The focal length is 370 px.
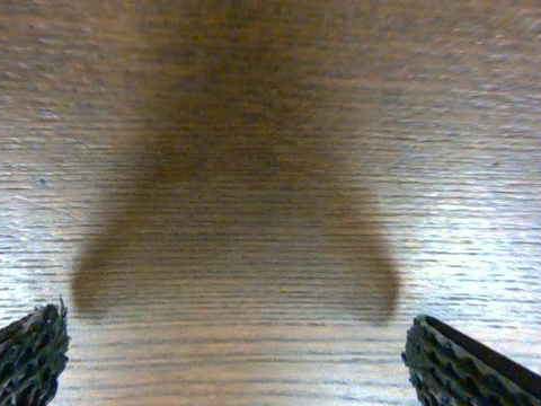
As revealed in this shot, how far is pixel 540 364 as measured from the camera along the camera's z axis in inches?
4.67

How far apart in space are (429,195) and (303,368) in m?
0.063

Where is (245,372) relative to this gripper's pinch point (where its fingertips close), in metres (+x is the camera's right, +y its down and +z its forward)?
(0.000, 0.018, 0.017)

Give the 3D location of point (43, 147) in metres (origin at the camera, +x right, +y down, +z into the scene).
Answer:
(-0.053, -0.013, 0.081)

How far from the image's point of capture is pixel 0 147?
0.264 feet

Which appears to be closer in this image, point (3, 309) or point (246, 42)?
point (246, 42)

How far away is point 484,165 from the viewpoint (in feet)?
0.301

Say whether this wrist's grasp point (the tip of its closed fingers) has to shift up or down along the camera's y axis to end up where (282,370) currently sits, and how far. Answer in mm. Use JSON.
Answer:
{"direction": "down", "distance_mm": 17}

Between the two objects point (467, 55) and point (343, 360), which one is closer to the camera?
point (467, 55)

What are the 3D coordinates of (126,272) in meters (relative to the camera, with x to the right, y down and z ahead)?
(-0.039, 0.019, 0.095)

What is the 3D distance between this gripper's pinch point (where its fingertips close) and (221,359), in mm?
21

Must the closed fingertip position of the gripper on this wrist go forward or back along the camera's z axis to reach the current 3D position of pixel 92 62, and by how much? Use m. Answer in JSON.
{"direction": "back", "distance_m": 0.019}

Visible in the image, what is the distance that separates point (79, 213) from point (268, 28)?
6.2cm

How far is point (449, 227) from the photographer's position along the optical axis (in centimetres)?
9.8

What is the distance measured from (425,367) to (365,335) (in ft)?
0.063

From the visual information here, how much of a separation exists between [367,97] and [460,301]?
2.56 inches

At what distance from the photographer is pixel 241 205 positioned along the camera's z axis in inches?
3.57

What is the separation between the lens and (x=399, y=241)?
9.8 cm

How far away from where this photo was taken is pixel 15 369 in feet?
0.232

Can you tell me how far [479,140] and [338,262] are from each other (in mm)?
45

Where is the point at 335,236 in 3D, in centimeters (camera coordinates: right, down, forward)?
(1.7, 0.9, 9.6)

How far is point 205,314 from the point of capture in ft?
0.336

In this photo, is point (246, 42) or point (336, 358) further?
point (336, 358)

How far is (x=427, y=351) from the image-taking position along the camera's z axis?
93mm

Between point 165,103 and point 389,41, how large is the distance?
0.050 m
